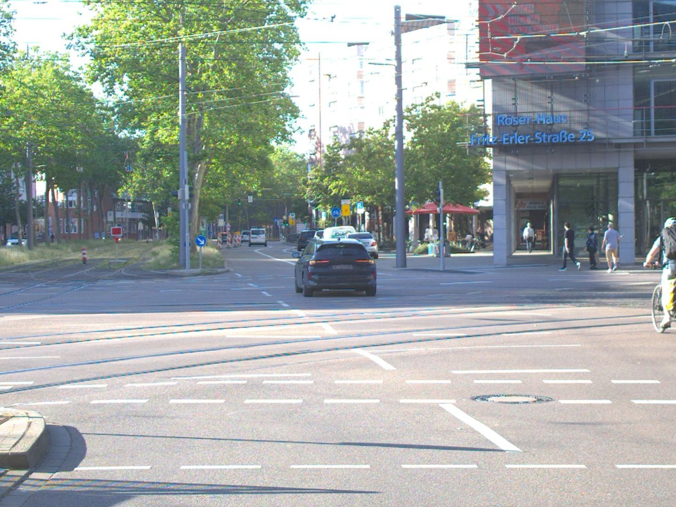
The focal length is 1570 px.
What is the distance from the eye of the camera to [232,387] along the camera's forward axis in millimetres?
15482

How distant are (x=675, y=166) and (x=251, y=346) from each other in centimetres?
4872

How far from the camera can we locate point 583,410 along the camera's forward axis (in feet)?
44.8

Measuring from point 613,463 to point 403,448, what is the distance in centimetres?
162

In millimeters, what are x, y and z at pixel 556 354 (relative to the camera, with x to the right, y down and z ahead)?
(2663, 1229, 19208)

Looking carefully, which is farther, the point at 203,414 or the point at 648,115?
the point at 648,115

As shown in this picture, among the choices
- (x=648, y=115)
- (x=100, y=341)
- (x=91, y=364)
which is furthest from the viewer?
(x=648, y=115)

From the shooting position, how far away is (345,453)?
11017mm

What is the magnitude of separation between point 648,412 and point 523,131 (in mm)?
50171

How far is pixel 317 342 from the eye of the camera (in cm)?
2165

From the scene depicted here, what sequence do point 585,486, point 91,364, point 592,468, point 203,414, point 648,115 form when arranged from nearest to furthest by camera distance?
point 585,486 → point 592,468 → point 203,414 → point 91,364 → point 648,115

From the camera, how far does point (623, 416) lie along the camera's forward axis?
1328 cm

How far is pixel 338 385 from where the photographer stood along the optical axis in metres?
15.8

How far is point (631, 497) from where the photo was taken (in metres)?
9.19

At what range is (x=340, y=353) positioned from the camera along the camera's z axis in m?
20.1

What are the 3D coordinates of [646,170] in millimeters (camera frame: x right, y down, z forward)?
(12281, -3258, 62626)

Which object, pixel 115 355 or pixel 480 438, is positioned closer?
pixel 480 438

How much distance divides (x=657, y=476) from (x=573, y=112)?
54743 millimetres

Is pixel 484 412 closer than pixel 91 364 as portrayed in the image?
Yes

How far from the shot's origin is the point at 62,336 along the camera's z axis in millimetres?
23738

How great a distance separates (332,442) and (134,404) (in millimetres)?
3066

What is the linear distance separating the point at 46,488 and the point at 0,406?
16.0 ft

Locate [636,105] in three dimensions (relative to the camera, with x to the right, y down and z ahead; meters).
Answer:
(11.88, -5.85, 62.72)
